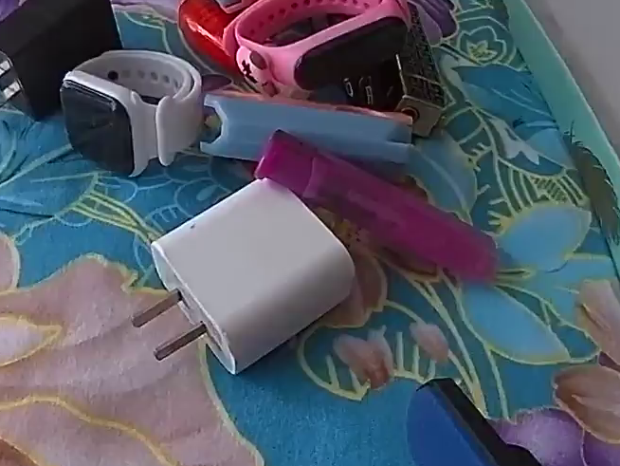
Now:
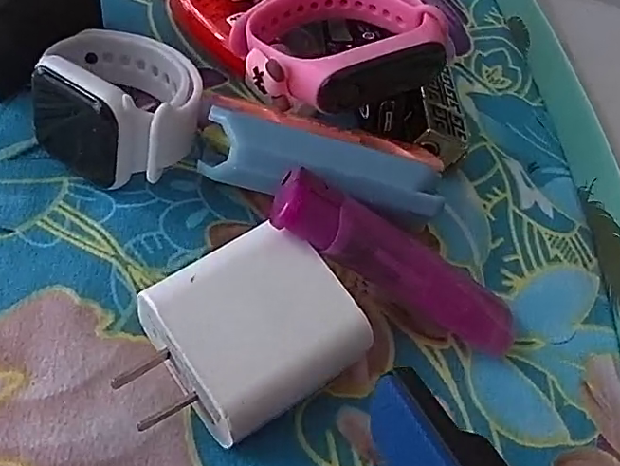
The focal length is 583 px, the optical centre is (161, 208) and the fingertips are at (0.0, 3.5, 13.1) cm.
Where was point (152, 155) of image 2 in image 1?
[161, 141]
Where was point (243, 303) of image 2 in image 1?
[239, 246]
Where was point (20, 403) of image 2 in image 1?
[59, 350]
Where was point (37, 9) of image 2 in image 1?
[62, 38]
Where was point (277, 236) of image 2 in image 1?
[263, 188]
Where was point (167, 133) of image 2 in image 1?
[172, 122]
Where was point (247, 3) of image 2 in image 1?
[237, 12]
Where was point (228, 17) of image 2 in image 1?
[224, 27]
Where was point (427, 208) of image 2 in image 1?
[396, 154]
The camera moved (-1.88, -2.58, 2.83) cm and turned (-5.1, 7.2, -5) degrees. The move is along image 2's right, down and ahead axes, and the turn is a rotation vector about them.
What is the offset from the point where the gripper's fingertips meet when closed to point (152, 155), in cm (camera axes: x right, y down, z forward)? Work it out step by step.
Same point in image 1: (161, 141)
Lens distortion: small
Without the rotation = (161, 141) rotated by (5.1, -7.2, 5) degrees = (95, 84)
Parallax in y = 84 − 155 = -71 px
Pixels from centre = 84 − 208 = -124 px
Depth = (focal length × move down − pixels from centre × move ahead) / parallax = (583 × (-2.58) − (-124) × 2.83) / (-71) = (-1504.14 − (-350.92)) / (-71) = -1153.22 / (-71) = 16.2 cm
Right of the camera = (x − centre x) × depth / focal length = (152 − 161) × 16.2 / 583 = -0.3 cm
Down from the camera = (y − centre y) × depth / focal length = (155 − 208) × 16.2 / 583 = -1.5 cm
From the fingertips = (right, down, depth) − fingertips = (-0.3, -1.5, 16.2) − (0.0, 3.5, 13.1) = (-0.3, -5.0, 3.1) cm
Is that point where the fingertips would close? no
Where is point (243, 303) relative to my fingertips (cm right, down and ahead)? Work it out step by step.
Same point in image 1: (239, 246)
Lens distortion: small
Without the rotation = (239, 246) rotated by (5.1, -7.2, 5) degrees = (164, 197)
Parallax in y = 197 − 303 = -106 px
Pixels from centre = 197 − 208 = -11 px
Depth = (focal length × move down − pixels from centre × move ahead) / parallax = (583 × (-2.58) − (-11) × 2.83) / (-106) = (-1504.14 − (-31.13)) / (-106) = -1473.01 / (-106) = 13.9 cm
Right of the camera = (x − centre x) × depth / focal length = (243 − 161) × 13.9 / 583 = 2.0 cm
Down from the camera = (y − centre y) × depth / focal length = (303 − 208) × 13.9 / 583 = 2.3 cm
From the fingertips = (right, down, depth) − fingertips = (2.0, 2.3, 13.9) − (0.0, 3.5, 13.1) = (2.0, -1.2, 0.8) cm
Is that point where the fingertips would close? maybe
